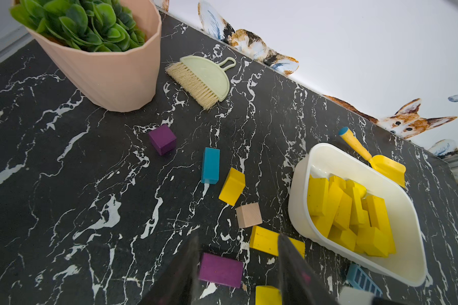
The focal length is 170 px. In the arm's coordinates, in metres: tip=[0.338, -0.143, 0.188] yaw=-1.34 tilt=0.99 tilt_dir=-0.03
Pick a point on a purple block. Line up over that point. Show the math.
Purple block: at (221, 270)
Spot straight below the gripper: (194, 242)
Error right in the picture ≈ 0.037 m
Error up in the picture ≈ -0.031 m
Picture right, in the arm's axes = (cos(yaw), sin(yaw)) = (cos(-1.34), sin(-1.34)) = (0.229, -0.973)
Picture up, in the arm's axes = (-sin(yaw), cos(yaw)) = (0.973, 0.229)
Move = error right × picture right + error up × picture up = 0.037 × (0.229, -0.973) + (-0.031) × (0.973, 0.229) = (-0.022, -0.043) m
Goal = tip + move = (0.338, -0.143) + (-0.022, -0.043) = (0.316, -0.186) m
Length of the move = √((-0.022)² + (-0.043)²) = 0.048 m
Already lined up (within 0.02 m)? 0.048 ≥ 0.02, so no
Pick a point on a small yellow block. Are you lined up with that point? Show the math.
Small yellow block: at (318, 188)
Spot straight below the gripper: (194, 242)
Error right in the picture ≈ 0.188 m
Error up in the picture ≈ 0.074 m
Picture right, in the arm's axes = (cos(yaw), sin(yaw)) = (cos(-1.34), sin(-1.34)) = (0.229, -0.973)
Picture up, in the arm's axes = (-sin(yaw), cos(yaw)) = (0.973, 0.229)
Move = error right × picture right + error up × picture up = 0.188 × (0.229, -0.973) + 0.074 × (0.973, 0.229) = (0.115, -0.166) m
Goal = tip + move = (0.338, -0.143) + (0.115, -0.166) = (0.453, -0.309) m
Length of the move = √(0.115² + (-0.166)²) = 0.202 m
Lined up (within 0.02 m)? 0.202 ≥ 0.02, so no
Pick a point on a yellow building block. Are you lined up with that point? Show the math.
Yellow building block: at (234, 183)
Spot straight below the gripper: (194, 242)
Error right in the picture ≈ 0.050 m
Error up in the picture ≈ 0.078 m
Picture right, in the arm's axes = (cos(yaw), sin(yaw)) = (cos(-1.34), sin(-1.34)) = (0.229, -0.973)
Picture up, in the arm's axes = (-sin(yaw), cos(yaw)) = (0.973, 0.229)
Move = error right × picture right + error up × picture up = 0.050 × (0.229, -0.973) + 0.078 × (0.973, 0.229) = (0.087, -0.031) m
Goal = tip + move = (0.338, -0.143) + (0.087, -0.031) = (0.425, -0.174) m
Length of the move = √(0.087² + (-0.031)²) = 0.092 m
Lined up (within 0.02 m)? 0.092 ≥ 0.02, so no
